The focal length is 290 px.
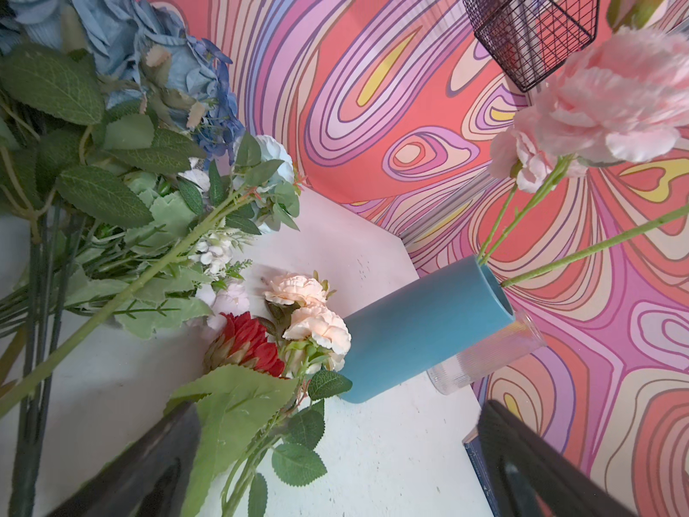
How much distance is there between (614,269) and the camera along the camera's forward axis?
62.1 centimetres

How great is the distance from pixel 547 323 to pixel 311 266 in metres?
0.58

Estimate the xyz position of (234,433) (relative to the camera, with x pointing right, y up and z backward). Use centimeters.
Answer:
(-8.2, -12.1, -21.4)

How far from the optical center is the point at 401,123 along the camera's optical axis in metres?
0.61

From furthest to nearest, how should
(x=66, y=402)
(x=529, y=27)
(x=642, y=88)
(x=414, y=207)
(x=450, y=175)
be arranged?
(x=414, y=207), (x=450, y=175), (x=529, y=27), (x=66, y=402), (x=642, y=88)

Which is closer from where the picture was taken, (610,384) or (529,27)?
(529,27)

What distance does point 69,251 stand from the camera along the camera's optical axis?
6.72 inches

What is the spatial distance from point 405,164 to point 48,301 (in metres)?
0.67

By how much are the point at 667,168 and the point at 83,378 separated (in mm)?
966

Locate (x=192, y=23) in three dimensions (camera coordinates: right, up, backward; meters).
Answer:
(-0.200, 0.288, -0.370)

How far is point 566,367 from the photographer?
639 mm

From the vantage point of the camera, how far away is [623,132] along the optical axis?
158 millimetres

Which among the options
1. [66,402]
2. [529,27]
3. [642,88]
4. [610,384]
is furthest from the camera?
[610,384]

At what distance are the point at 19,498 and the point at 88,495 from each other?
0.450 feet

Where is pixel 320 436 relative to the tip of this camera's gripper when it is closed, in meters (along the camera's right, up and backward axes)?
(-0.016, -0.077, -0.127)

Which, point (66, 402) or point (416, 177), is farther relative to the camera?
point (416, 177)

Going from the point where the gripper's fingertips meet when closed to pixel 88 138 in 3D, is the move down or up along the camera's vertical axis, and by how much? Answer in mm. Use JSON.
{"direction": "up", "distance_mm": 116}

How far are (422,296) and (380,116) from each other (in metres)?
0.41

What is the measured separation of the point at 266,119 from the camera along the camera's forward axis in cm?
50.3

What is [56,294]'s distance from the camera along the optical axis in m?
0.17

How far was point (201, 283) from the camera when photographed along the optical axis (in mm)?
240

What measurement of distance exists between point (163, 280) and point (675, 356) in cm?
82.7

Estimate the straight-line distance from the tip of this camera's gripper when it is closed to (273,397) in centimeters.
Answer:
14.5

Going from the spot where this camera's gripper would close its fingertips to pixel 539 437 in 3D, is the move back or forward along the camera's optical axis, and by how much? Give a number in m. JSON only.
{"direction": "back", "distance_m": 0.020}

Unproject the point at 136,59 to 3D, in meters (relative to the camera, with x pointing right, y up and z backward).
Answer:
(-0.143, 0.128, -0.194)

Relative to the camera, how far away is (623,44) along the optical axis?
15.6 cm
